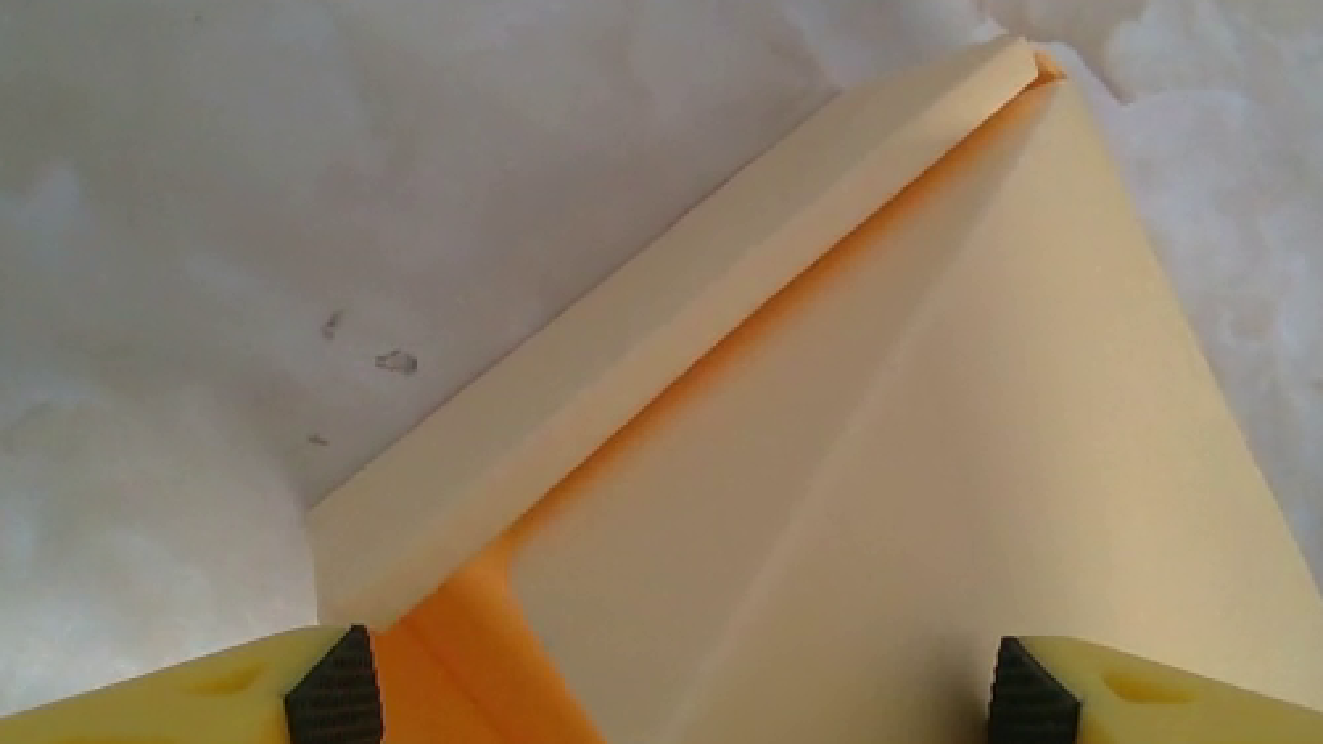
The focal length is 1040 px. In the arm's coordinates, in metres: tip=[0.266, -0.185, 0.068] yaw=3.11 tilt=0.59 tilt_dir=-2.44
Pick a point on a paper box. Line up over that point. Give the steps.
Paper box: pixel (904, 457)
Going straight down, the gripper lands at: (683, 685)
Error right in the image ~ 0.019 m
Error up in the image ~ 0.021 m
Image right, in the arm's axes = (cos(yaw), sin(yaw)) = (cos(3.11), sin(3.11)) = (-1.000, 0.032)
Image up, in the arm's axes = (-sin(yaw), cos(yaw)) = (-0.032, -1.000)
Move = error right * image right + error up * image up = 0.019 * (-1.000, 0.032) + 0.021 * (-0.032, -1.000) = (-0.020, -0.020) m
New position = tip + move = (0.266, -0.185) + (-0.020, -0.020) = (0.246, -0.205) m
Distance to move = sqrt((-0.020)**2 + (-0.020)**2) = 0.028 m
Already lined up (within 0.02 m)? 0.028 >= 0.02, so no
